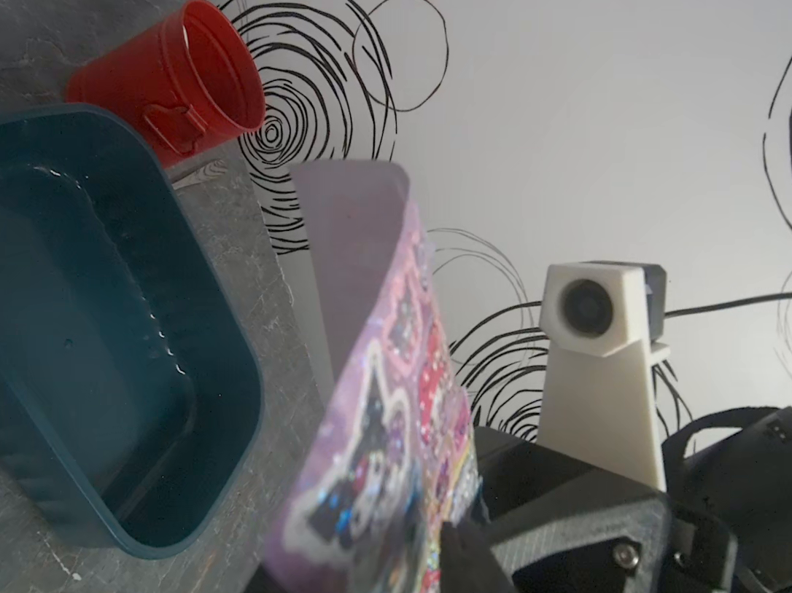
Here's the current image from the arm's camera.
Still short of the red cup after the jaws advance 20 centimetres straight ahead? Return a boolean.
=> True
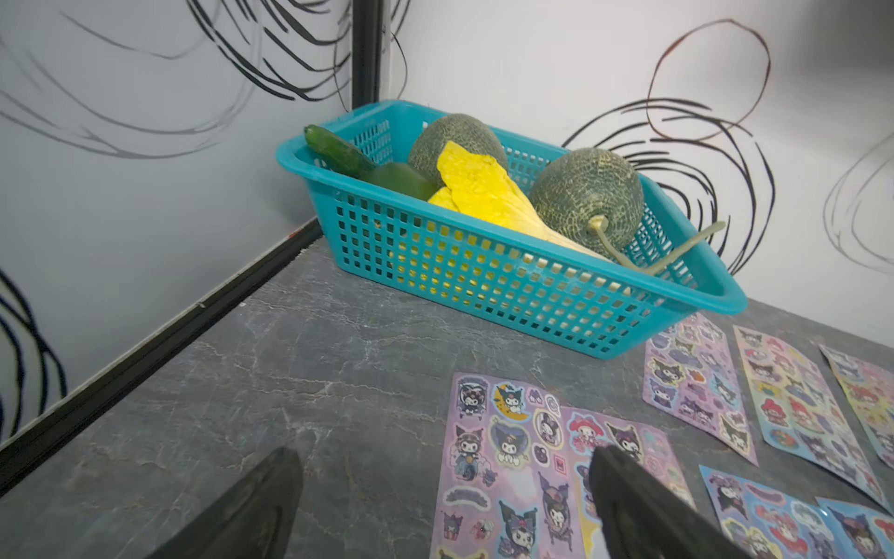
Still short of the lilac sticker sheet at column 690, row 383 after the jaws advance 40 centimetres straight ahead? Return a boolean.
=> False
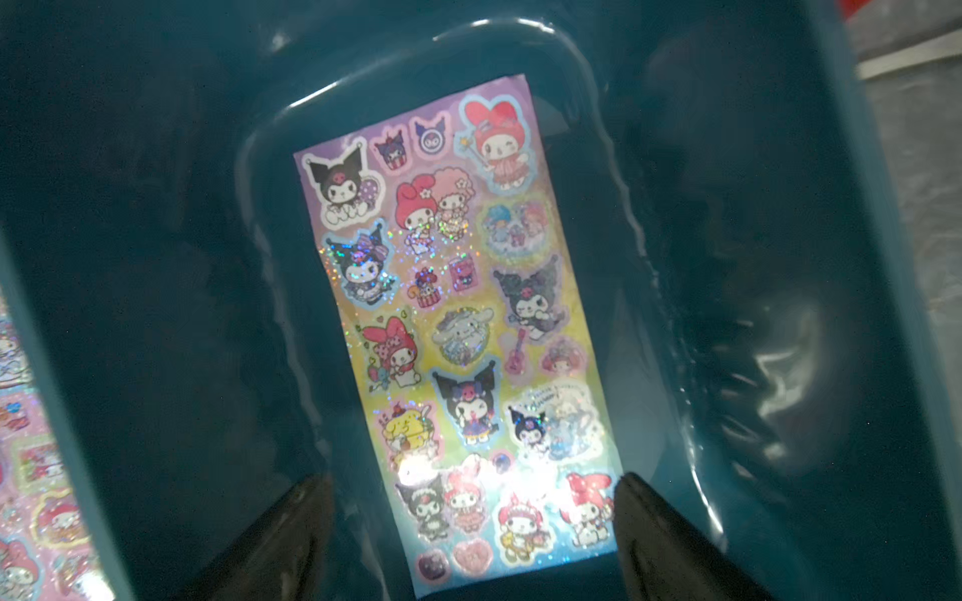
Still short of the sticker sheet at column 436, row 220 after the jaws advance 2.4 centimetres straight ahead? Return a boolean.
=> True
